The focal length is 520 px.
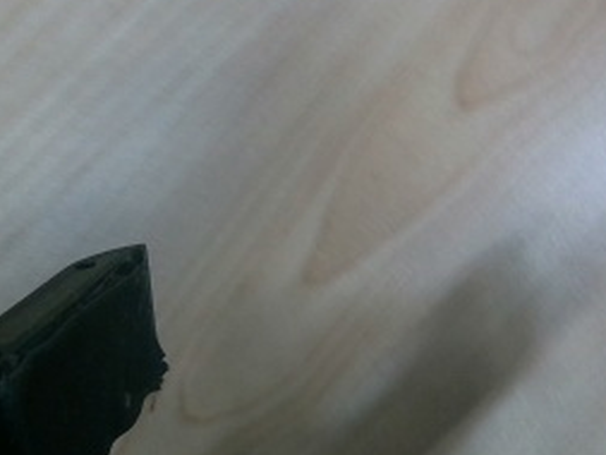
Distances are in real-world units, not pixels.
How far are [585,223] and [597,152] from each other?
1.8cm

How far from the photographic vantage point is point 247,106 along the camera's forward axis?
0.13m

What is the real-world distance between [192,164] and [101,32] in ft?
0.13

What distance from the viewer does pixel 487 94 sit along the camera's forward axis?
12.4cm

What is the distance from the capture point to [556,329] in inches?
4.65

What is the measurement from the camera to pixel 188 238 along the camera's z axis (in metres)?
0.12

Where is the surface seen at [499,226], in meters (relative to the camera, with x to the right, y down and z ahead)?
(0.047, 0.000, 0.121)

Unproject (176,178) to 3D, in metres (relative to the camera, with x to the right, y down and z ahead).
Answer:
(-0.029, -0.011, 0.125)

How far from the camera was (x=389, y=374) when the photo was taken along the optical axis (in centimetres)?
11.8

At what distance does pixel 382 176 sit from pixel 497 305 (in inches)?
1.61

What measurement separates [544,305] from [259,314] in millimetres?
67

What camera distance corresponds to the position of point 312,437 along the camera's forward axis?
4.63 inches

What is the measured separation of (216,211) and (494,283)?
0.222 feet

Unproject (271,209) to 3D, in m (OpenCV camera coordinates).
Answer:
(-0.007, -0.004, 0.123)

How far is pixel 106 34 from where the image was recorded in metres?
0.13

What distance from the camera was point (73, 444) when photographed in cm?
7.0

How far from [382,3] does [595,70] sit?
55mm

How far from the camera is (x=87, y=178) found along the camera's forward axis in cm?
12.6
